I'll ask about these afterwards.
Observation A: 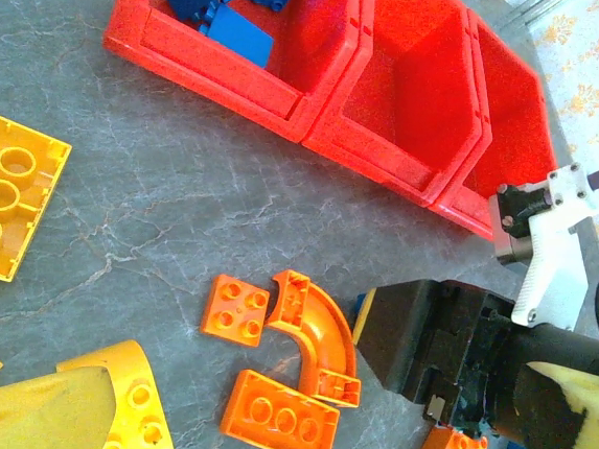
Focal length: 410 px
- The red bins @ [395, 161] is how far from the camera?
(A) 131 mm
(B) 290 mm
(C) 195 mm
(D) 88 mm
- (B)
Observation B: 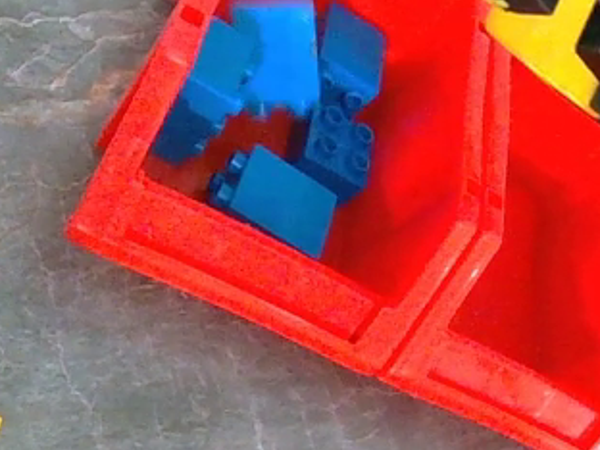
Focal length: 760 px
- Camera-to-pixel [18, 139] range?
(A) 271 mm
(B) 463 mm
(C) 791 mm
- (A)
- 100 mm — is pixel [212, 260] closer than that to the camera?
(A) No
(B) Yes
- (A)
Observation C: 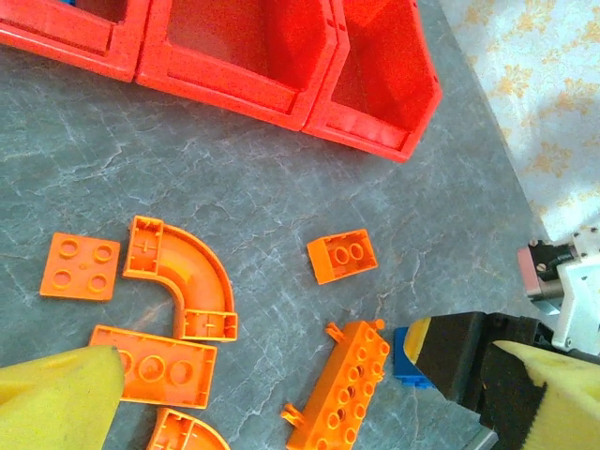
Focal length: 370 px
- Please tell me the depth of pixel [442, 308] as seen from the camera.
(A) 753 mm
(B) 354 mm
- (B)
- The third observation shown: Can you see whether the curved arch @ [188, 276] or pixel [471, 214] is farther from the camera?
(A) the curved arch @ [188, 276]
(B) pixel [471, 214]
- (B)
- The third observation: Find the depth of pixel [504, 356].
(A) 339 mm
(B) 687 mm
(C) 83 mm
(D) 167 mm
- (C)
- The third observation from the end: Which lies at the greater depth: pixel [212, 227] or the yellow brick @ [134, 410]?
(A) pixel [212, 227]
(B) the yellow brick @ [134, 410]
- (A)
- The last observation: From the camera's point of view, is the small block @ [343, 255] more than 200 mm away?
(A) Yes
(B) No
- (A)
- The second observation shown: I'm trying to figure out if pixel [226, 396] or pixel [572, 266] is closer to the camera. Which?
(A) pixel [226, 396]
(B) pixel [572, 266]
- (A)
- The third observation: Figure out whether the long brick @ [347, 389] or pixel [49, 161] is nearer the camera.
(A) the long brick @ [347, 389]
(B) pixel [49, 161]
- (B)
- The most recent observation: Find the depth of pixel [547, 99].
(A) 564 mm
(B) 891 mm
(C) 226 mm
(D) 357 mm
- (A)
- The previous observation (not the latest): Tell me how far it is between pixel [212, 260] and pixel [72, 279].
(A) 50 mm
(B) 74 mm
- (A)
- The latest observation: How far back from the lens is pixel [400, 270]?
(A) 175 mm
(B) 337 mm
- (B)
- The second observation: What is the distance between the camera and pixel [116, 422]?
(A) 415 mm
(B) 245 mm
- (B)
